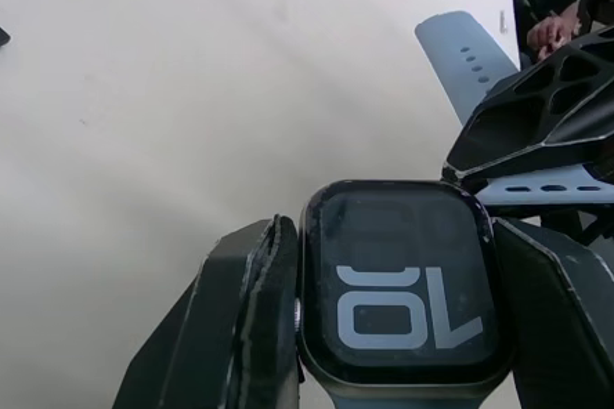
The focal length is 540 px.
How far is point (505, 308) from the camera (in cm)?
8.6
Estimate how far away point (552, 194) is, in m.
0.098
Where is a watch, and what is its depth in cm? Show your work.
Position in the image: (403, 337)
Opposite edges: (302, 356), (510, 356)
Size in pixels = 510 - 302 = 208 px
Actual size ≈ 3.1 cm
Depth = focal length × actual size / size in pixels = 540 × 3.1 / 208 = 8.0 cm
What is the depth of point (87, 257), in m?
0.136
